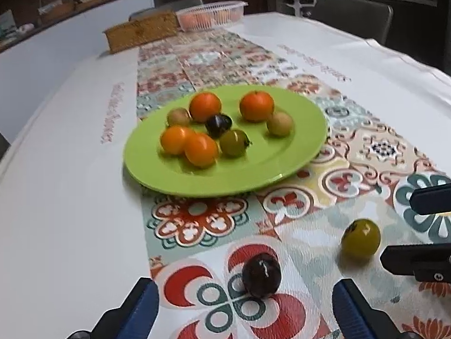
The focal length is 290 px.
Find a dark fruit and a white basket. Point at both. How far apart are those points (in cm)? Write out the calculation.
Dark fruit: pixel (262, 274), depth ≈ 16.8 cm
White basket: pixel (206, 16), depth ≈ 82.0 cm
Difference across the image ≈ 71.3 cm
Depth difference = 82.0 - 16.8 = 65.2 cm
Total distance = √(difference across the image² + depth difference²) = √(71.3² + 65.2²) = 96.6 cm
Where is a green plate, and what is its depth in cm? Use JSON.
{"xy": [270, 159], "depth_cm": 26.6}
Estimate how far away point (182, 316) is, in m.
0.173
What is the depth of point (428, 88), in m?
0.389
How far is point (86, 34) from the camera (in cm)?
139.1
